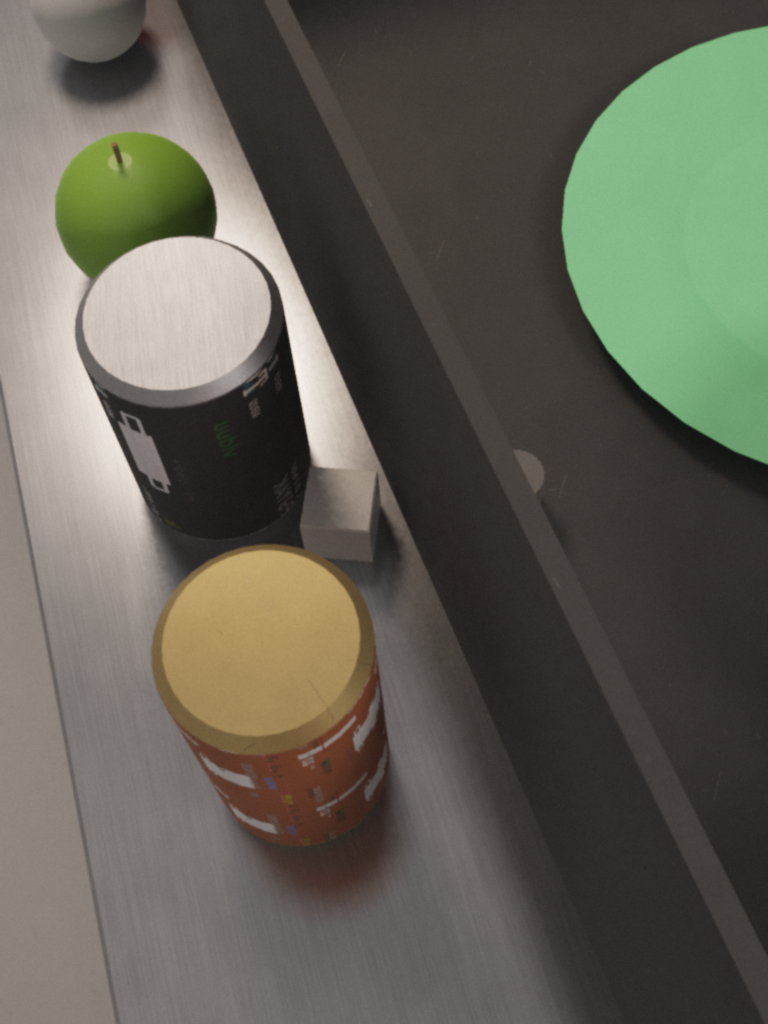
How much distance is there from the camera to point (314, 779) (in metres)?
0.381

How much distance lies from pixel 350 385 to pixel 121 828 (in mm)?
204

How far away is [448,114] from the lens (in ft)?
2.023

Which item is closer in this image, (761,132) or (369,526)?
(369,526)

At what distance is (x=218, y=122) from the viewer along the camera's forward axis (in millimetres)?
625

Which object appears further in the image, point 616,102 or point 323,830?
point 616,102

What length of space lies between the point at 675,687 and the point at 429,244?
237mm

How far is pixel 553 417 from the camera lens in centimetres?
53.2

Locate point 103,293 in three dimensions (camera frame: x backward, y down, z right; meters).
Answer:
(-0.438, -0.077, -0.099)

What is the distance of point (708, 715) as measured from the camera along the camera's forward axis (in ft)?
1.534

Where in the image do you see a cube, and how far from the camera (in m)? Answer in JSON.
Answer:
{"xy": [341, 513], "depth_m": 0.487}

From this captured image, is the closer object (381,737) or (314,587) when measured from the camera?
(314,587)

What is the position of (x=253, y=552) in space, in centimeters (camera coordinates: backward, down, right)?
(-37.5, 1.2, -3.9)

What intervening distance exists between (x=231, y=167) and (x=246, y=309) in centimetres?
20.5

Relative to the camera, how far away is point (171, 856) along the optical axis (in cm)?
45.5

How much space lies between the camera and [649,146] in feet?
1.923

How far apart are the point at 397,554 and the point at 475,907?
14.3 cm

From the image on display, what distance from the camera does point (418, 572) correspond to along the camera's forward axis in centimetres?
50.4
